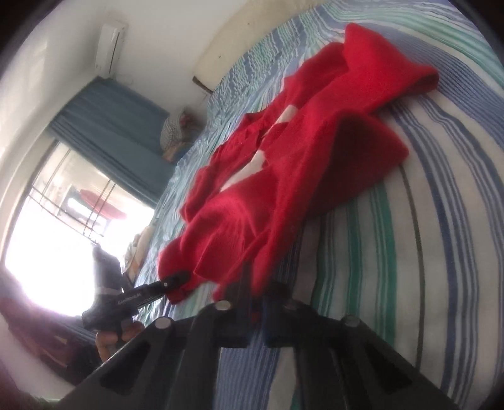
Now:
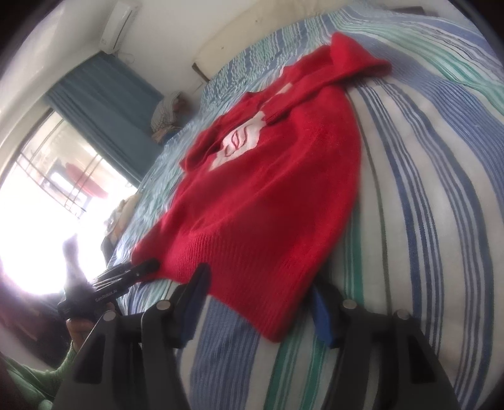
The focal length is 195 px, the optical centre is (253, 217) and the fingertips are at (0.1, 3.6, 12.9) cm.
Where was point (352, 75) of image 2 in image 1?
[393, 98]
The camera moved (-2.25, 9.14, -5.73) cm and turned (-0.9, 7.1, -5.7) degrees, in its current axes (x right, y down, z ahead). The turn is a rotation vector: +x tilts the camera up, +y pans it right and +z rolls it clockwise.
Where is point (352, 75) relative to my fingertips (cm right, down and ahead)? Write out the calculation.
Same point in image 1: (393, 98)
Lens distortion: too large to triangulate
Depth by eye ≈ 16.7 cm
Right of the camera ≈ 12.0 cm
Down from the camera ≈ -17.3 cm
Offset = (right, down, depth) - fingertips = (12.0, -17.3, 16.7) - (0.1, 3.6, 12.9) = (11.9, -20.9, 3.8) cm
Between the fingers? no
